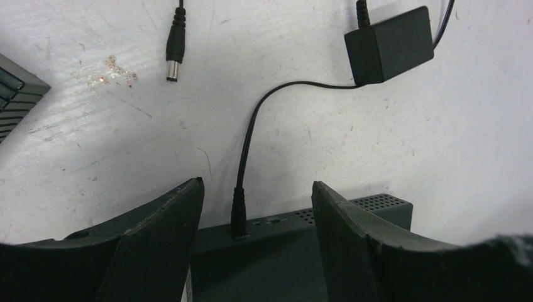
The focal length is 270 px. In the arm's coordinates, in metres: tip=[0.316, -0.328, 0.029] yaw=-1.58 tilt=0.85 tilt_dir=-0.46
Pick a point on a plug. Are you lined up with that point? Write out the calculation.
Plug: pixel (176, 36)
Spot straight below the gripper: (246, 180)
Offset right in the image: about -0.038 m
Offset up in the image: about 0.076 m
Image right, in the arm's axes = (cos(yaw), sin(yaw)) = (cos(-1.58), sin(-1.58)) = (-0.009, -1.000)
Image up, in the arm's axes = (-sin(yaw), cos(yaw)) = (1.000, -0.009)
Move = offset right * image right + offset up * image up = -0.038 * (-0.009, -1.000) + 0.076 * (1.000, -0.009) = (0.076, 0.037) m
Target = tip + move = (0.316, -0.328) + (0.076, 0.037) = (0.392, -0.291) m
Distance to move = sqrt(0.076^2 + 0.037^2) = 0.085 m
Lined up (within 0.02 m)? 0.085 >= 0.02, so no
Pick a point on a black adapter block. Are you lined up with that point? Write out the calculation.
Black adapter block: pixel (389, 46)
Spot straight below the gripper: (246, 180)
Offset right in the image: about 0.081 m
Offset up in the image: about 0.079 m
Image right, in the arm's axes = (cos(yaw), sin(yaw)) = (cos(-1.58), sin(-1.58)) = (-0.009, -1.000)
Image up, in the arm's axes = (-sin(yaw), cos(yaw)) = (1.000, -0.009)
Move = offset right * image right + offset up * image up = 0.081 * (-0.009, -1.000) + 0.079 * (1.000, -0.009) = (0.078, -0.082) m
Target = tip + move = (0.316, -0.328) + (0.078, -0.082) = (0.394, -0.410) m
Distance to move = sqrt(0.078^2 + (-0.082)^2) = 0.113 m
Lined up (within 0.02 m)? 0.113 >= 0.02, so no
